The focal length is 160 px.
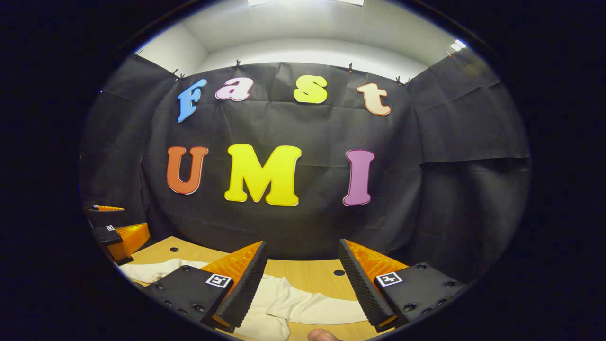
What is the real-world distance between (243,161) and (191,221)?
1.687 ft

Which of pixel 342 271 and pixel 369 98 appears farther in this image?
pixel 369 98

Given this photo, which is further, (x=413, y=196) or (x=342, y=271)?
(x=413, y=196)

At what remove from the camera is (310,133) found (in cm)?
75.9

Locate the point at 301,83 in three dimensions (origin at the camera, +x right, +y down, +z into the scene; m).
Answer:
(-0.012, -0.647, 0.786)

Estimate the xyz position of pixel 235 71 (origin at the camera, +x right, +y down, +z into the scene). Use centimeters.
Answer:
(-48.5, -83.6, 74.6)

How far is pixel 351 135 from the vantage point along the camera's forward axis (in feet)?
2.50

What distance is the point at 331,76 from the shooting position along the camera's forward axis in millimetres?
802

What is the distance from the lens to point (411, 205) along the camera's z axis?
2.363 ft

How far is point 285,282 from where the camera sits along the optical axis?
0.47m

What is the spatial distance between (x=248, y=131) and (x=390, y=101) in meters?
0.93

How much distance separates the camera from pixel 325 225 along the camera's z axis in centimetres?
72.8

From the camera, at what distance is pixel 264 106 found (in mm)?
760

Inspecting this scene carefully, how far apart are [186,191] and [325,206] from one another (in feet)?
2.54

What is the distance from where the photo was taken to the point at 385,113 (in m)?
0.77

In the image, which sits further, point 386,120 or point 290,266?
point 386,120

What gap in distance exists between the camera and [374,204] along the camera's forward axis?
0.76 m

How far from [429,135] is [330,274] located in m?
1.02

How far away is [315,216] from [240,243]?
0.44 meters

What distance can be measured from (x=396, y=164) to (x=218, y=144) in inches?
39.36

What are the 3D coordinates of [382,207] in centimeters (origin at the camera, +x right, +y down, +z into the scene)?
(44.9, 21.1, 76.0)
